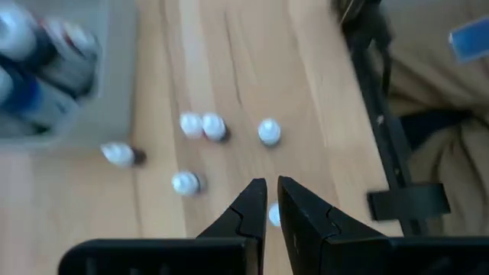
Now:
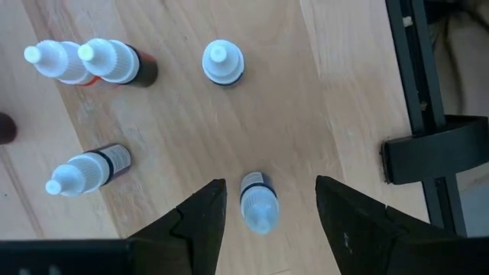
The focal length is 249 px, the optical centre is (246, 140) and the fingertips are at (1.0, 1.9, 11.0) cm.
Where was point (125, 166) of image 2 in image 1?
[202, 188]
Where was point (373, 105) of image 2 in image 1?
[361, 168]
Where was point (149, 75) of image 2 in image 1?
[227, 137]
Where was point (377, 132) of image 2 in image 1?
[364, 186]
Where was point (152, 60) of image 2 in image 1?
[229, 130]
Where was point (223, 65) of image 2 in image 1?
[270, 131]
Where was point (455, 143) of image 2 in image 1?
[420, 196]
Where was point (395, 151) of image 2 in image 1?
[376, 198]
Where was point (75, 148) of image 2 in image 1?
[174, 174]
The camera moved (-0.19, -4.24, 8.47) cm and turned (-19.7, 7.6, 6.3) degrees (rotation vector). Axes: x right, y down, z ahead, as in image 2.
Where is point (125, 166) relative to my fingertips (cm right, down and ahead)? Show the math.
Same point in image 1: (202, 188)
Lens distortion: small
Corrected for the turn = (202, 188) rotated by (19.7, -7.6, -6.3) degrees = (168, 108)
Shift in y = 108 - 166 = -58 px
Pixels from centre = 108 - 140 = -32 px
Depth = (focal length · move down - pixels from centre · move ahead) / shift = (249 · (-4.24) - (-32) · 8.47) / (-58) = (-1055.76 - (-271.04)) / (-58) = -784.72 / (-58) = 13.5 cm
Right of the camera = (x - centre x) · depth / focal length = (125 - 246) · 13.5 / 249 = -6.6 cm
Down from the camera = (y - centre y) · depth / focal length = (166 - 140) · 13.5 / 249 = 1.4 cm
From the fingertips = (right, down, depth) - fingertips = (-6.6, 1.4, 13.5) - (1.0, 1.9, 11.0) = (-7.6, -0.5, 2.5) cm
Between the fingers? no
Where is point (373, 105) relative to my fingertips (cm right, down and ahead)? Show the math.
Same point in image 1: (361, 168)
Lens distortion: small
Corrected for the turn = (361, 168) rotated by (19.7, -7.6, -6.3) degrees = (323, 71)
Shift in x = 323 - 373 = -50 px
Pixels from centre = 323 - 246 = 77 px
Depth = (focal length · move right - pixels from centre · move ahead) / shift = (249 · (-0.19) - 77 · 8.47) / (-50) = (-47.31 - 652.19) / (-50) = -699.5 / (-50) = 14.0 cm
Right of the camera = (x - centre x) · depth / focal length = (373 - 246) · 14.0 / 249 = 7.1 cm
Down from the camera = (y - centre y) · depth / focal length = (105 - 140) · 14.0 / 249 = -2.0 cm
From the fingertips = (right, down, depth) - fingertips = (7.1, -2.0, 14.0) - (1.0, 1.9, 11.0) = (6.1, -3.9, 3.0) cm
Between the fingers? no
